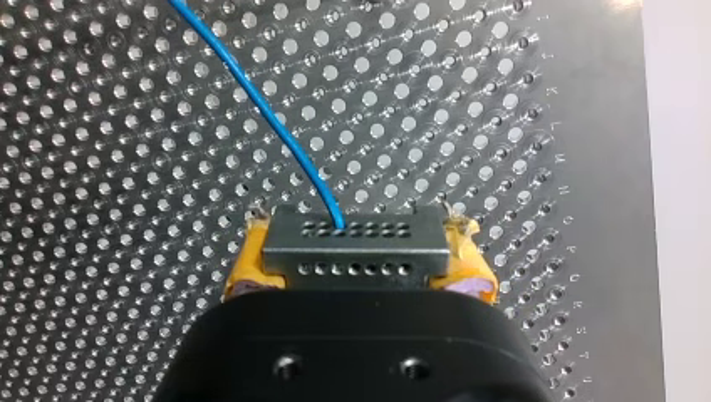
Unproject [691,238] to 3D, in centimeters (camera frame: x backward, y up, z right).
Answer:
(-31.8, -2.0, 21.3)

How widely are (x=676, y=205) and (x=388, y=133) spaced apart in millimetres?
184

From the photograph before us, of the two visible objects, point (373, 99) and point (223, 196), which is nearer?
point (373, 99)

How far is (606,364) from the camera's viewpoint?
0.344 metres

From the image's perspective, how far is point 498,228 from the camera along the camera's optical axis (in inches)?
12.72

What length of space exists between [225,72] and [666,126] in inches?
10.61

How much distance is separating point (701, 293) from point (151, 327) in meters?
0.395

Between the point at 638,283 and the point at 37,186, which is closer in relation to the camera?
the point at 638,283

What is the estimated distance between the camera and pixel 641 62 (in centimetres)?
27.6

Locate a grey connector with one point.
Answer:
(352,240)

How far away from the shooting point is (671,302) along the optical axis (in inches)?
13.13

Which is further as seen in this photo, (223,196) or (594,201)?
(223,196)

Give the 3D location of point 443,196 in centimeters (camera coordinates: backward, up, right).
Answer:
(-32.3, 0.6, 5.8)

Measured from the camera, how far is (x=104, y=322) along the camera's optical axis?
405 millimetres

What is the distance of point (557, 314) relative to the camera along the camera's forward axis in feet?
1.105

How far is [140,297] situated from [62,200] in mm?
91

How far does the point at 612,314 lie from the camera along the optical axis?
1.084 ft

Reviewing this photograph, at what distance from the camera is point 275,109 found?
0.320m

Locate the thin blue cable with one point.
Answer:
(269, 108)
